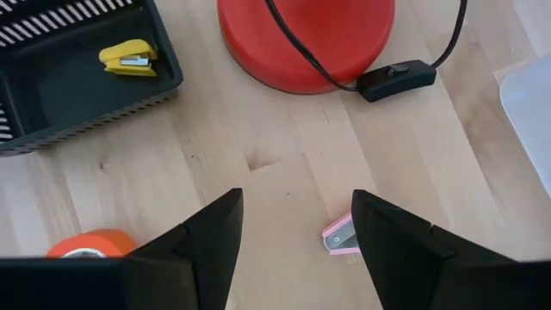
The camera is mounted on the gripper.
### How far does the TCP still need to travel forward to reach the level of the yellow stapler?
Counting only the direction the gripper points, the yellow stapler is ahead of the jaw tips by 133 millimetres.

### What side-to-side motion aligns the claw with the small pink stapler remover?
The arm's lateral step to align the jaws with the small pink stapler remover is 42 millimetres right.

### Sideways move to line up with the yellow stapler, please.
The lateral shift required before the jaws line up with the yellow stapler is 124 millimetres left.

### Vertical misalignment, gripper frame, to the small pink stapler remover: how much and which way?
On the wrist cam picture, the small pink stapler remover is away from where the fingers aim, vertically, by 84 millimetres down.

### How much higher or lower than the tool line is the yellow stapler, as seen by the wrist camera?
The vertical component of the yellow stapler's offset from the gripper axis, in the wrist image, is 50 millimetres up.

